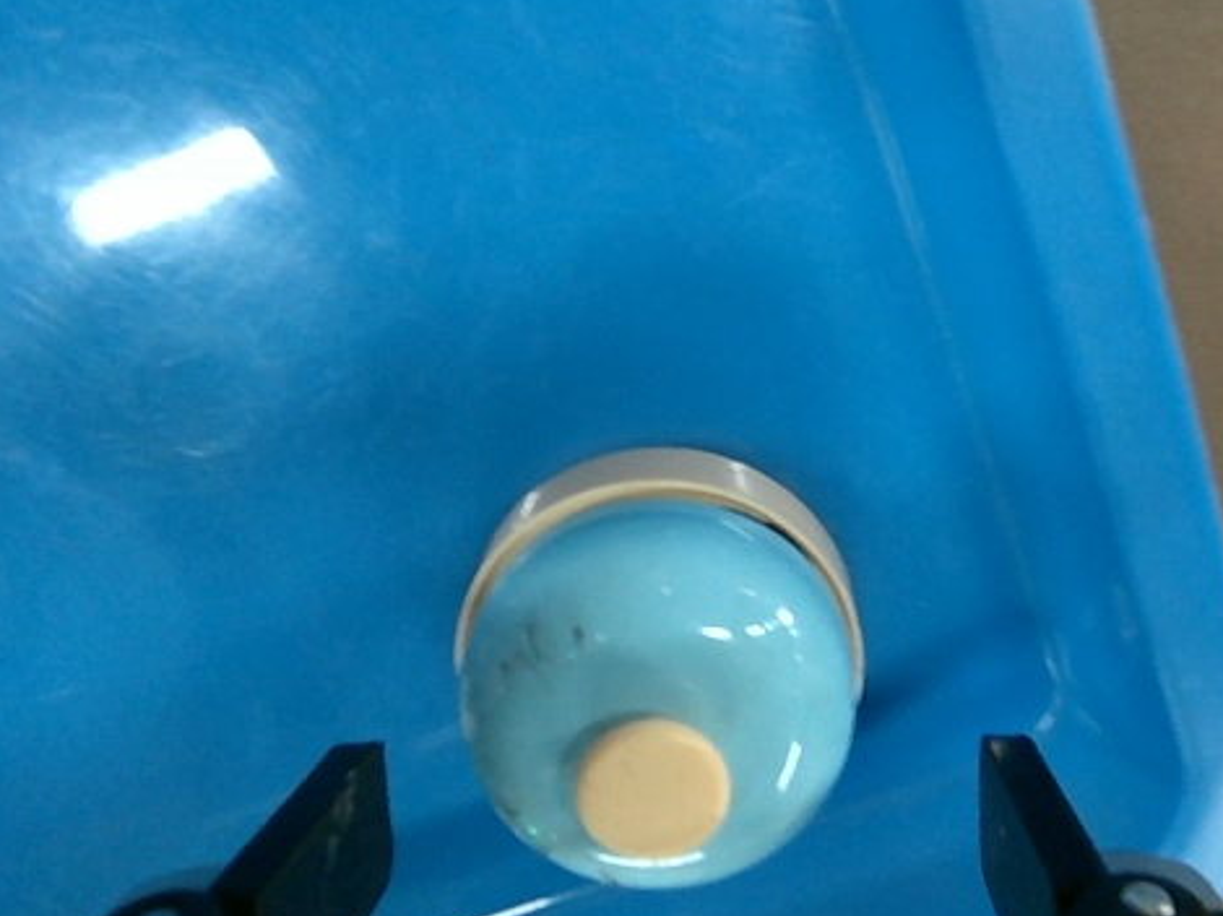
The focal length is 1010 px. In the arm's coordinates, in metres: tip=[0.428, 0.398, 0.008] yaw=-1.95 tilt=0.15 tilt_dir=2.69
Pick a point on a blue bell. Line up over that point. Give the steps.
Blue bell: at (654, 662)
Where the gripper would land: (683, 758)
Error right in the image ~ -0.002 m
Error up in the image ~ 0.032 m
Image right, in the arm's axes = (cos(yaw), sin(yaw)) = (cos(-1.95), sin(-1.95)) = (-0.370, -0.929)
Image up, in the arm's axes = (-sin(yaw), cos(yaw)) = (0.929, -0.370)
Move = error right * image right + error up * image up = -0.002 * (-0.370, -0.929) + 0.032 * (0.929, -0.370) = (0.030, -0.010) m
Target = tip + move = (0.428, 0.398) + (0.030, -0.010) = (0.458, 0.388) m
Distance to move = sqrt(0.030**2 + (-0.010)**2) = 0.032 m
Lined up already (within 0.02 m)? 0.032 >= 0.02, so no
